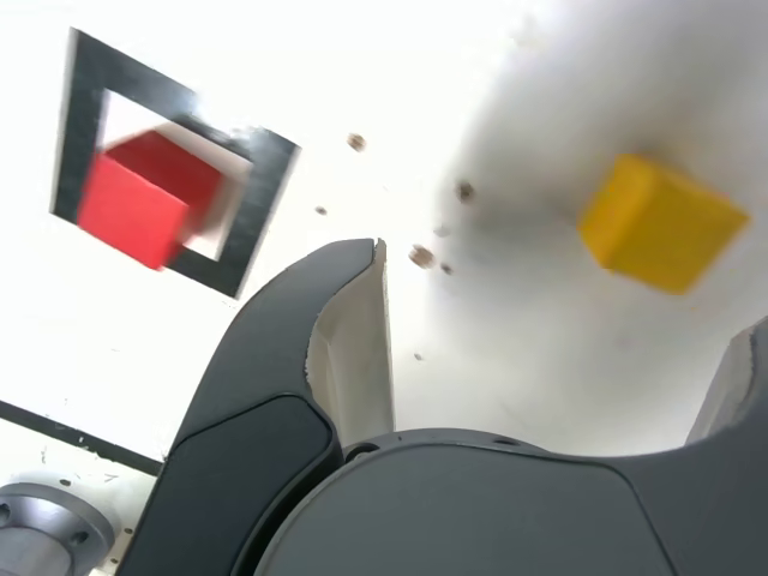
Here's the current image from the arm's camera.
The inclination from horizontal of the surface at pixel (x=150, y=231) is 2 degrees.
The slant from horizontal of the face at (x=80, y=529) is 29 degrees.
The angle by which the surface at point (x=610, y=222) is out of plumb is 0 degrees.
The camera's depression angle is 59 degrees.
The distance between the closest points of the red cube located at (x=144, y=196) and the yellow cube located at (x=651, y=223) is 168 mm.
